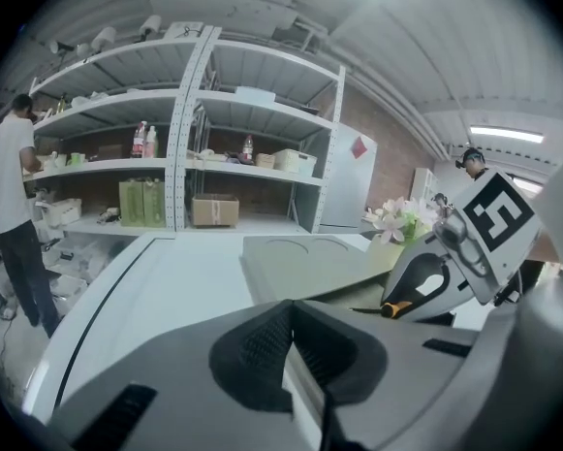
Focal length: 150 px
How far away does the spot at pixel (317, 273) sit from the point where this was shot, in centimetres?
19 centimetres
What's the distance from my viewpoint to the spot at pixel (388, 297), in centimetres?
15 centimetres
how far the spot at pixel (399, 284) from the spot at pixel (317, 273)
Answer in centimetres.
11 centimetres
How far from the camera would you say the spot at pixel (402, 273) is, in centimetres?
14 centimetres
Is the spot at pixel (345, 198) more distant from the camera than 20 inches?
yes
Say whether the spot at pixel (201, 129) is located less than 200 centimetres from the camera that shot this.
yes
